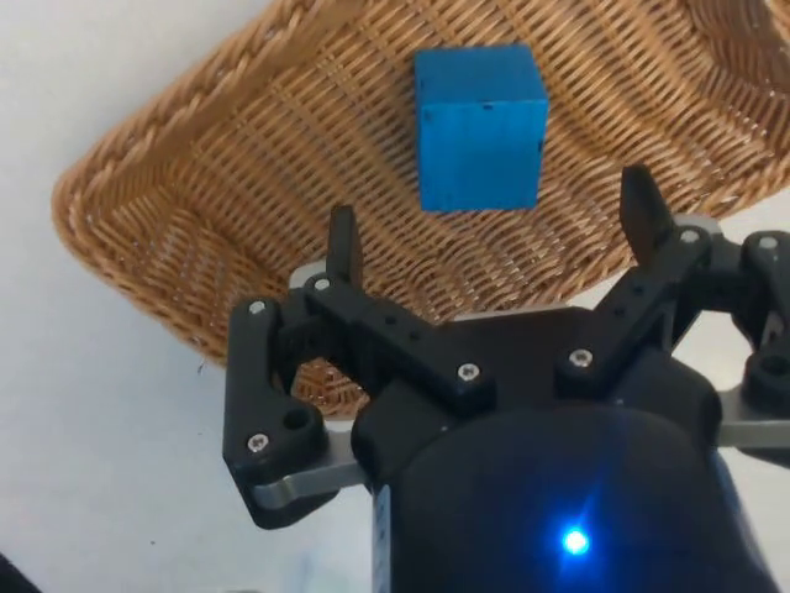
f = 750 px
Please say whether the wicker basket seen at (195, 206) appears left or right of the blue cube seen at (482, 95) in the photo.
Left

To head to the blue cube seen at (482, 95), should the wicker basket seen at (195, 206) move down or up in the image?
Up

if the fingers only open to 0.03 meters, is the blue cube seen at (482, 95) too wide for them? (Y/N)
Y

